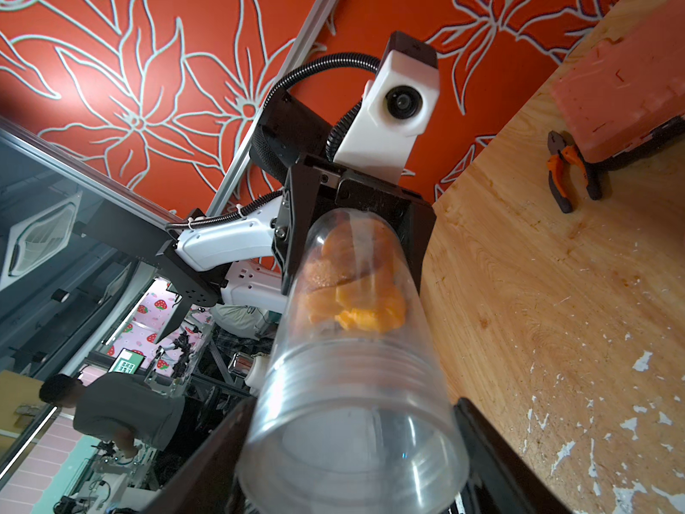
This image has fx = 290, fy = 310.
Give me the depth of the point at column 320, row 34. [centimeters] Number only.
Answer:
56
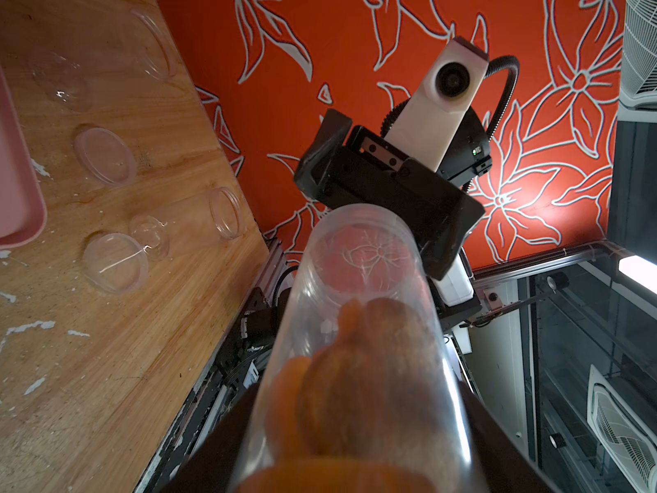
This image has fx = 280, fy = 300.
Give me the depth of the point at column 405, row 111. [centimeters] Number only.
Answer:
22
